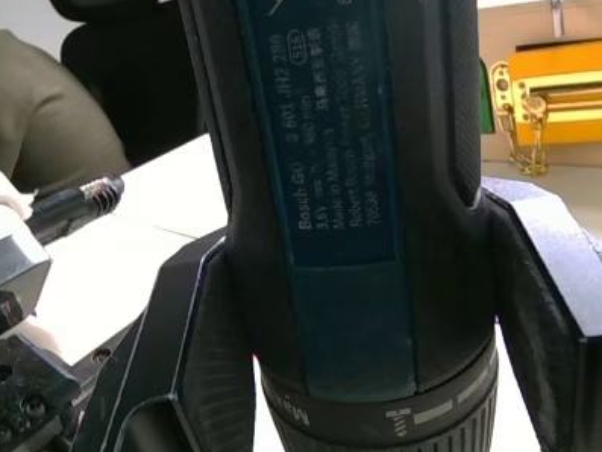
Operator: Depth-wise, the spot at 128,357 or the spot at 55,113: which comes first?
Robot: The spot at 128,357 is closest.
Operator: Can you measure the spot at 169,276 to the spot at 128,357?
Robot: 1.5cm
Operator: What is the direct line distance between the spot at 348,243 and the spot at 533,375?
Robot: I'd say 2.7cm.
